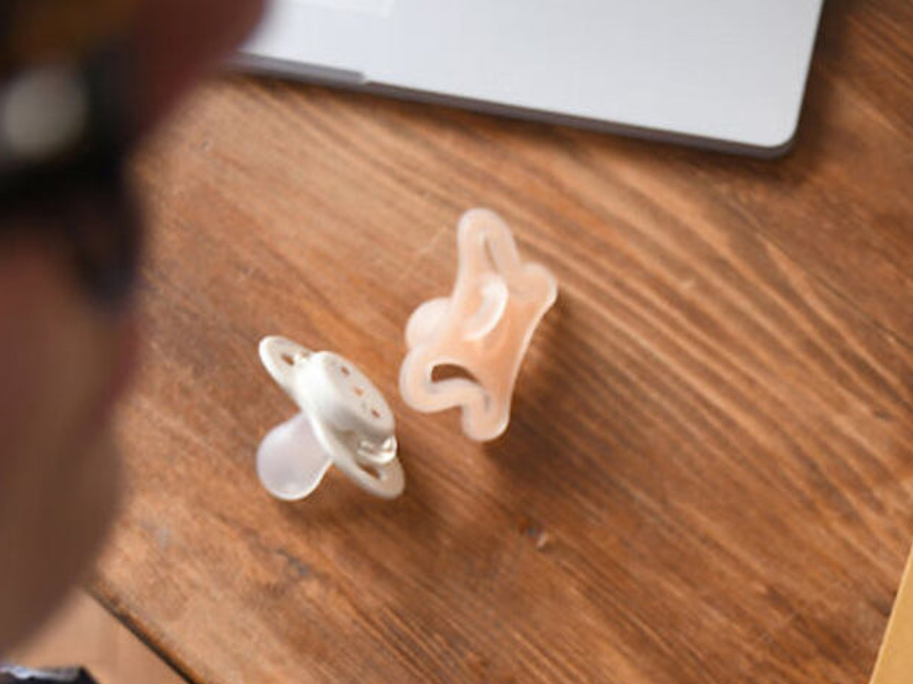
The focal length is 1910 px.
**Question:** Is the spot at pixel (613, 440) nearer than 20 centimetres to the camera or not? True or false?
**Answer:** false

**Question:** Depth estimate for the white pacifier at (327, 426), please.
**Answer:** about 41.5 centimetres

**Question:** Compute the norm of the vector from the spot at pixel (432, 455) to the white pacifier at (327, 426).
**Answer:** about 2.8 centimetres

